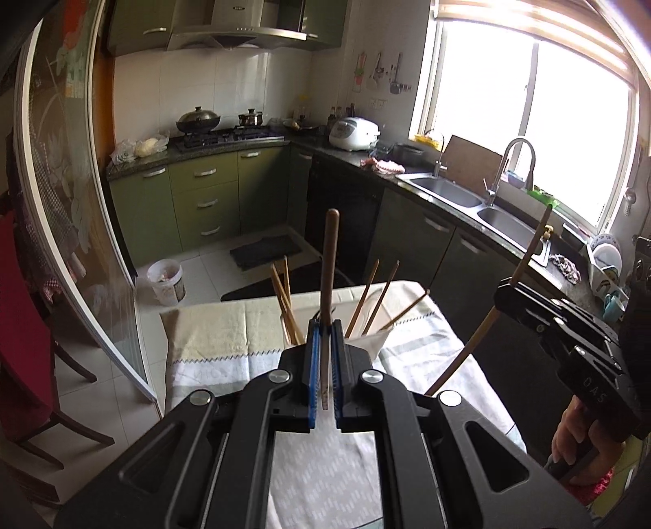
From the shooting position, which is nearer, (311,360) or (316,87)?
(311,360)

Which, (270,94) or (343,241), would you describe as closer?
(343,241)

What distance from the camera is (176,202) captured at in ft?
4.528

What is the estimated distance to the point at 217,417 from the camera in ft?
0.213

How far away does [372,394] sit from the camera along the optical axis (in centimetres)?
7.4

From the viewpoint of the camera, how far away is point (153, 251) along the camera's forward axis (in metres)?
1.457

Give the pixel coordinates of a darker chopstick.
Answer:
(328,260)

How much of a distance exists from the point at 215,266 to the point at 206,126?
98.9 centimetres

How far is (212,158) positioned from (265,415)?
5.365 ft

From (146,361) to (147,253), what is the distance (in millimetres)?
792

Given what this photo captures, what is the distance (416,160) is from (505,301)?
150.0 cm

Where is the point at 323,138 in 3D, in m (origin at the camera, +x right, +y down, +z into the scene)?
(-0.002, -0.938, 1.672)

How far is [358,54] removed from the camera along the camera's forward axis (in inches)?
56.82

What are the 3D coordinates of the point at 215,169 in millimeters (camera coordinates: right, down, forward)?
(-695, -627, 1414)

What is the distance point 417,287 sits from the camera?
2.065 ft

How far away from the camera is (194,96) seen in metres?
1.405

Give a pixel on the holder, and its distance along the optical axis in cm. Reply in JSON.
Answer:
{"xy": [368, 339], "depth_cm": 31.0}

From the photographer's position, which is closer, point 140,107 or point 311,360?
point 311,360

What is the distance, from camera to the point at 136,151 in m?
1.152
